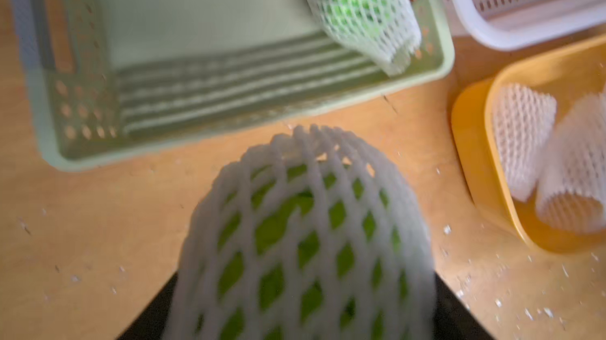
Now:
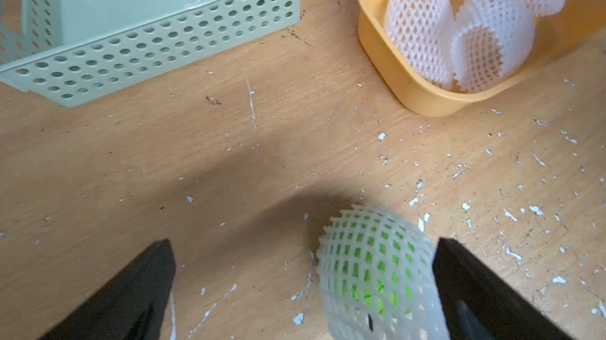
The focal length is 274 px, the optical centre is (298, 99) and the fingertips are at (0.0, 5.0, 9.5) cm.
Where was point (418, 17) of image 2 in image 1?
[526, 133]
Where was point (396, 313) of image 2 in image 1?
out of view
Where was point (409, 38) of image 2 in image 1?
[511, 155]
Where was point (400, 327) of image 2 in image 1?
out of view
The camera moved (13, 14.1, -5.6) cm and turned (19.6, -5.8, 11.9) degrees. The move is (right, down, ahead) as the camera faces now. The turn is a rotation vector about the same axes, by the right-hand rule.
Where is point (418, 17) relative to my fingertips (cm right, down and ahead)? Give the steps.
In image 1: (526, 133)
Lens distortion: small
Without the rotation = (526, 133) rotated by (-19.6, 5.8, -11.9) degrees = (613, 182)
Disparity in x = 613 - 418 = 195 px
Pixels from centre = 613 - 298 = 315 px
Depth = (focal length × move right - pixels from centre × move ahead) / disparity = (274 × 13 - 315 × (-5.6)) / 195 = (3562 - (-1764)) / 195 = 5326 / 195 = 27.3 cm
Right of the camera ≈ 11.9 cm
Down from the camera ≈ -7.7 cm
Offset = (right, down, depth) - fingertips = (11.9, -7.7, 27.3) - (0.0, 5.0, 9.5) = (11.9, -12.7, 17.8) cm
Between the fingers? no
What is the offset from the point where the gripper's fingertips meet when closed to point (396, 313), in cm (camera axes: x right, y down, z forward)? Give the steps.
In image 1: out of view, so can't triangulate
Estimated depth ≈ 14.3 cm
Right of the camera ≈ 5.1 cm
Down from the camera ≈ 10.5 cm
Offset = (right, down, depth) - fingertips = (5.1, 10.5, 14.3) - (0.0, 5.0, 9.5) = (5.1, 5.5, 4.8) cm
Between the fingers? no
